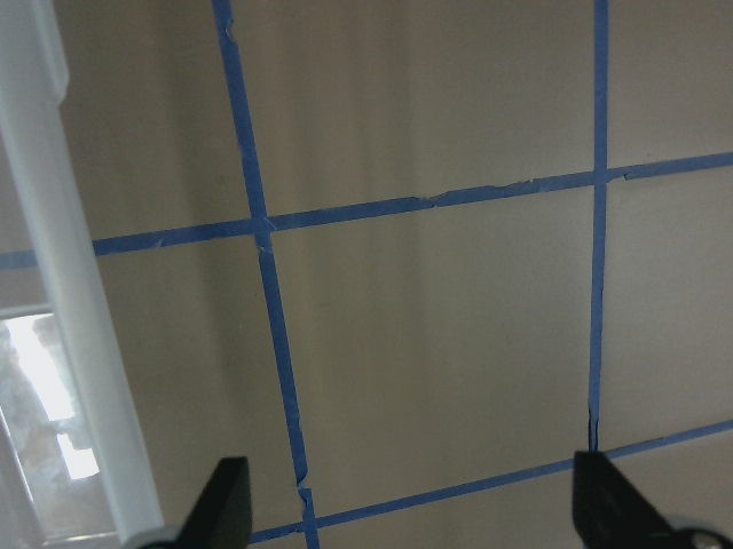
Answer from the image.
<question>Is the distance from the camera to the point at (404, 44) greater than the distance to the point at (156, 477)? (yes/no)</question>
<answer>no</answer>
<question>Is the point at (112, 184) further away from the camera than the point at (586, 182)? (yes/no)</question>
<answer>no</answer>
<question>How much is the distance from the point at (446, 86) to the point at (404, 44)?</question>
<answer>37 millimetres</answer>
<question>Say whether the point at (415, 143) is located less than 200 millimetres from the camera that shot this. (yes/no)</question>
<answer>no</answer>
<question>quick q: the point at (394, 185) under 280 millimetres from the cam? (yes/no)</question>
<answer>no</answer>
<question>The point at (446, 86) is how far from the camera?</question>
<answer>336 millimetres</answer>
